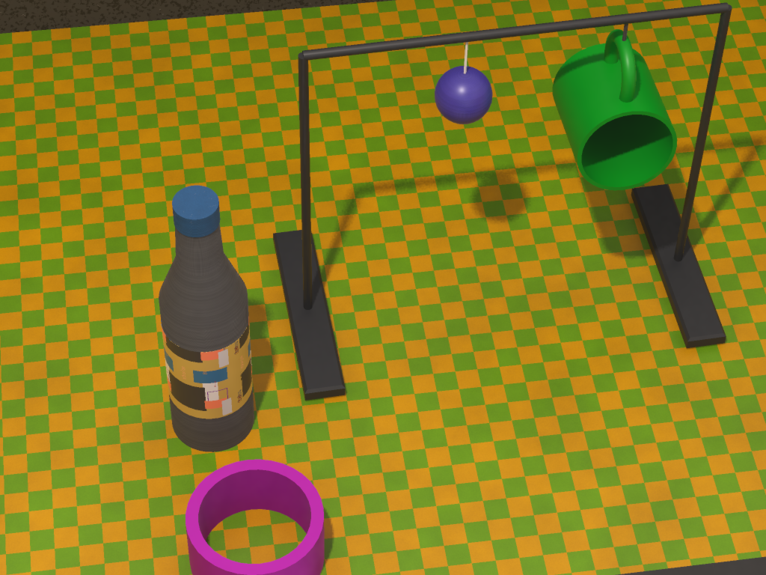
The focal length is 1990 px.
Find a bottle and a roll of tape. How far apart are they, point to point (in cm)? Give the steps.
Bottle: at (206, 330), depth ≈ 132.4 cm
Roll of tape: at (250, 494), depth ≈ 138.3 cm
Offset in the image plane ≈ 11.8 cm
Depth offset = 138.3 - 132.4 = 5.9 cm
Total distance = √(offset in the image plane² + depth offset²) = √(11.8² + 5.9²) = 13.2 cm
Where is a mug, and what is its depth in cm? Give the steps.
Location: (606, 97)
Opposite edges: (584, 49), (641, 185)
Apparent span = √((641 - 584)² + (185 - 49)²) = 147 px
Actual span ≈ 10.4 cm
Distance = focal length × actual span / apparent span = 1990 × 10.4 / 147 = 140.8 cm
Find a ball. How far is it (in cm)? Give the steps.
Location: (463, 95)
Opposite edges: (434, 95), (491, 95)
Apparent span = 491 - 434 = 57 px
Actual span ≈ 3.9 cm
Distance = focal length × actual span / apparent span = 1990 × 3.9 / 57 = 136.2 cm
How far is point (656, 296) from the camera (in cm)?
153.1
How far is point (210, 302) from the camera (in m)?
1.31
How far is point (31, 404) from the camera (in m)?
1.45
